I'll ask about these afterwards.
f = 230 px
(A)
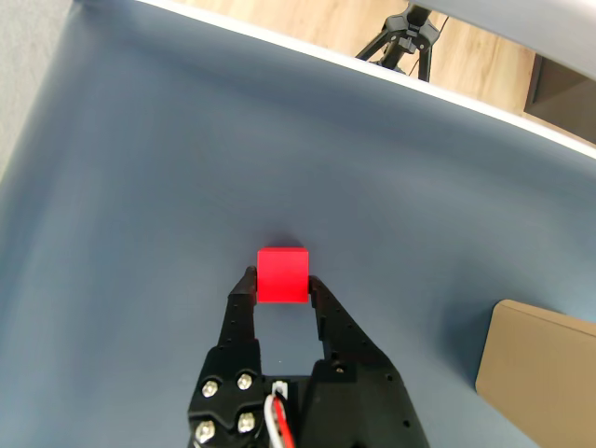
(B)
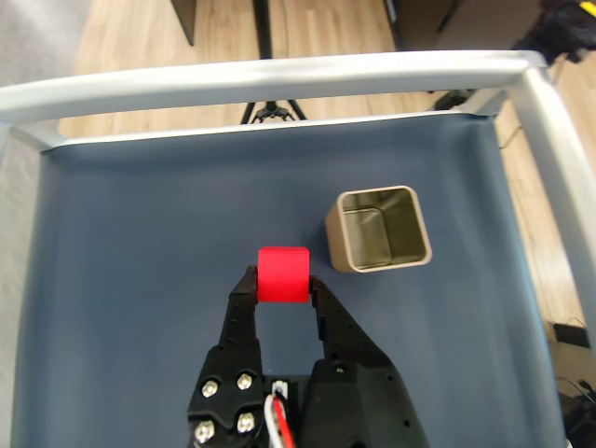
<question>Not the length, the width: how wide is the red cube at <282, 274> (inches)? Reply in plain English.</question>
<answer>That'd be about 1.3 inches.</answer>
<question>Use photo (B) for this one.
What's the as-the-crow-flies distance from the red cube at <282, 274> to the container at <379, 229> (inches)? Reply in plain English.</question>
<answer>It comes to 7.5 inches.</answer>
